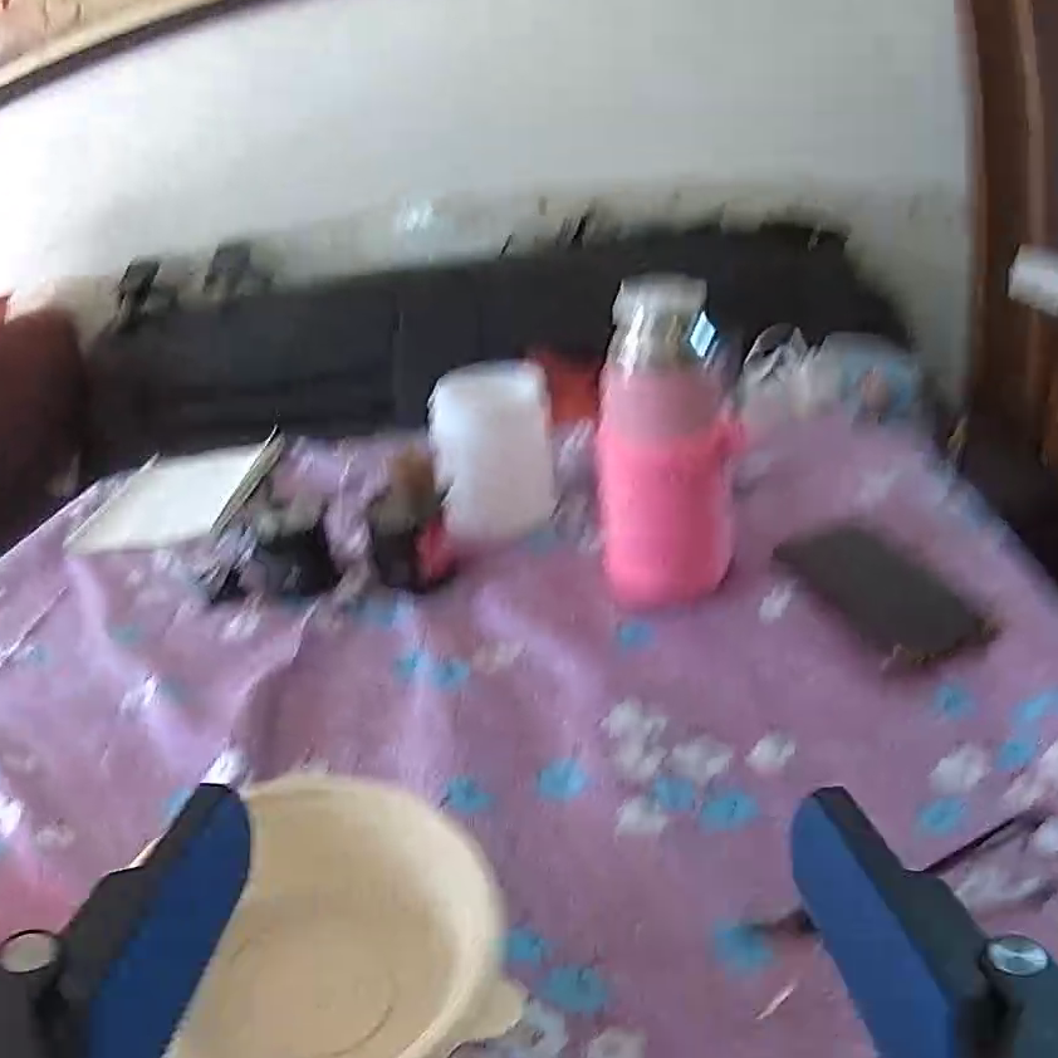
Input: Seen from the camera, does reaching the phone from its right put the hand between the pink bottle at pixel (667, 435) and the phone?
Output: No
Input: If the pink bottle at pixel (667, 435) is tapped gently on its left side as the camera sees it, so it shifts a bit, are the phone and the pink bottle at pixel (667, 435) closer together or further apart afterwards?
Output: Closer together
